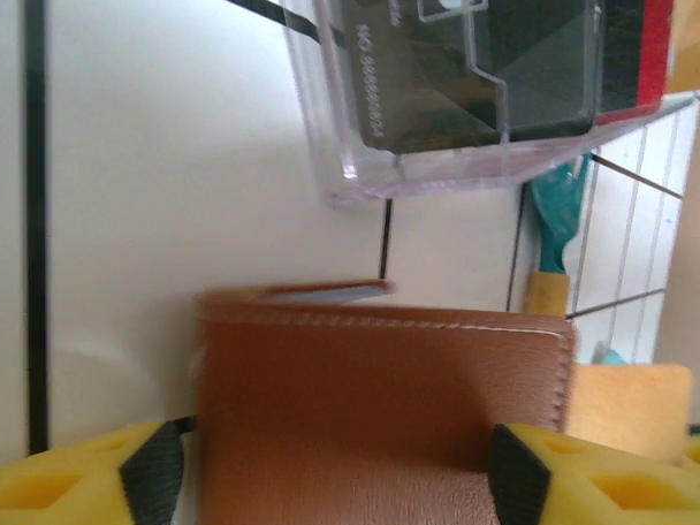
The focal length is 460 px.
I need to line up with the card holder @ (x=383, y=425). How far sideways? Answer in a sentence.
With respect to the gripper tips, the lateral displacement of the card holder is 1.0 cm to the right.
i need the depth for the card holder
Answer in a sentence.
The camera is separated from the card holder by 9.4 cm.
